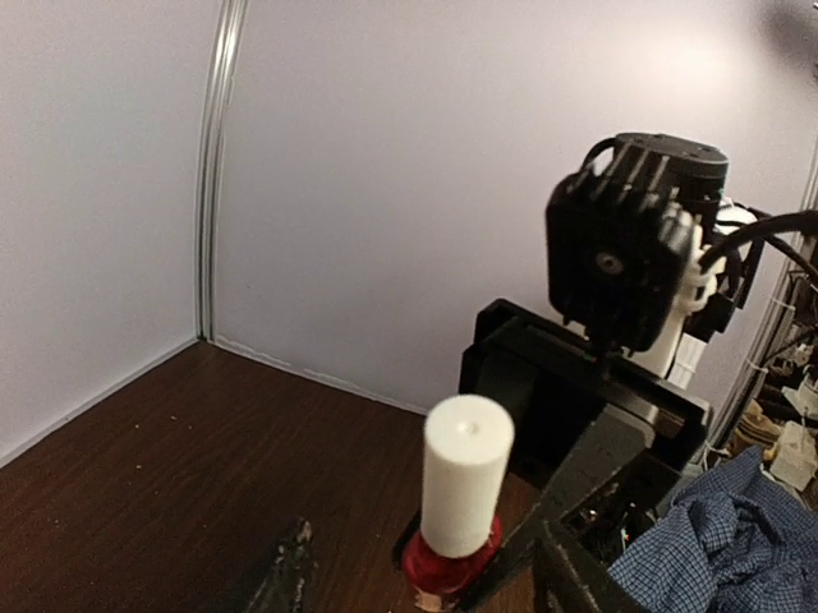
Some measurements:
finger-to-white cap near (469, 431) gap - 42 mm
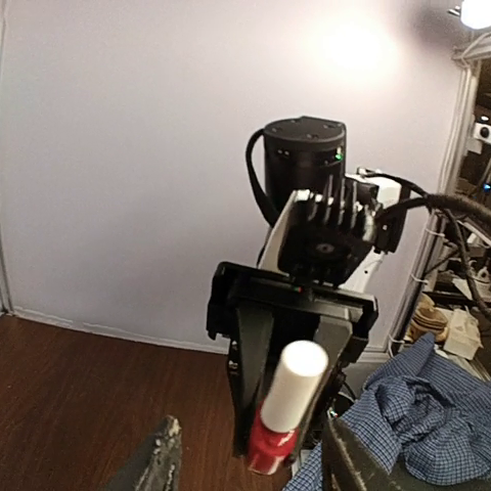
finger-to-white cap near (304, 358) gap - 32 mm
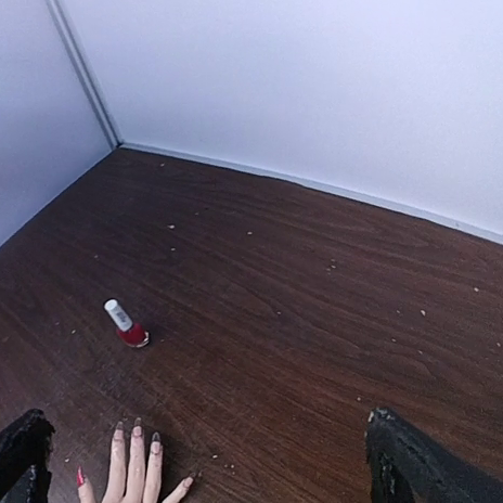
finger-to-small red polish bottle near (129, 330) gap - 362 mm
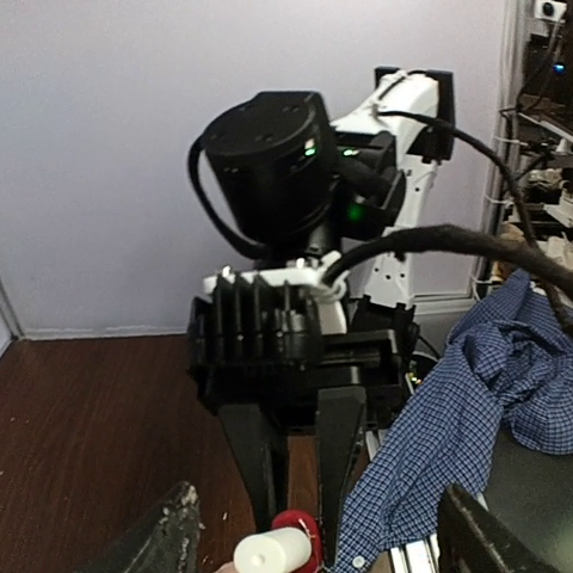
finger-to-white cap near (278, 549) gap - 25 mm
